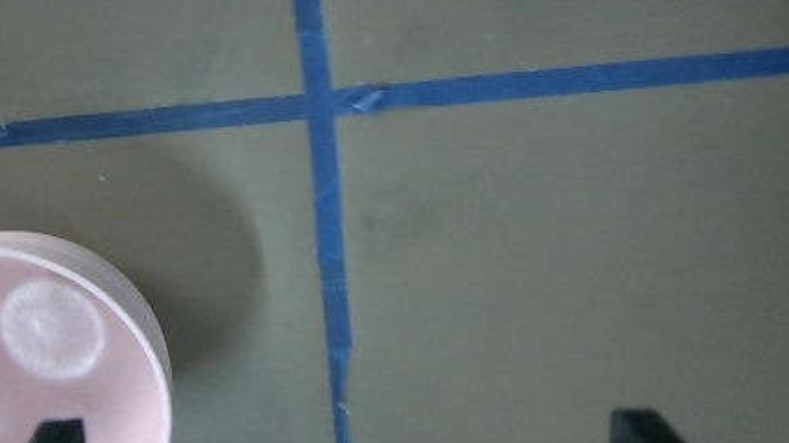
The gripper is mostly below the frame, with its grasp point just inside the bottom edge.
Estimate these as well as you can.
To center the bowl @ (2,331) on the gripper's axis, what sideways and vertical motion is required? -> Go 12.4cm left and 4.3cm down.
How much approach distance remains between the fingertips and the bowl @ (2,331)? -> It's 17.8cm.
